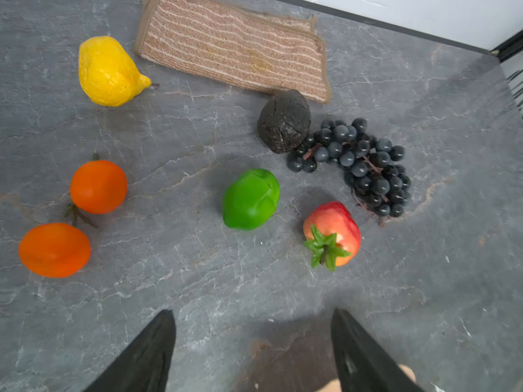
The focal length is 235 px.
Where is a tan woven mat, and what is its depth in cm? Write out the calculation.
Pixel: (233, 48)
Endpoints: (140, 20), (326, 63)
Size in the image = √((326 - 140)² + (63 - 20)²) = 191 px
Actual size ≈ 24.7 cm
Depth = focal length × actual size / size in the image = 235 × 24.7 / 191 = 30.4 cm
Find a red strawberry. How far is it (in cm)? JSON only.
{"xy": [335, 227], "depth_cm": 23.3}
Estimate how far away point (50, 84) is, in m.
0.232
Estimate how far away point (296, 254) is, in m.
0.265
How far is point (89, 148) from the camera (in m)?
0.228
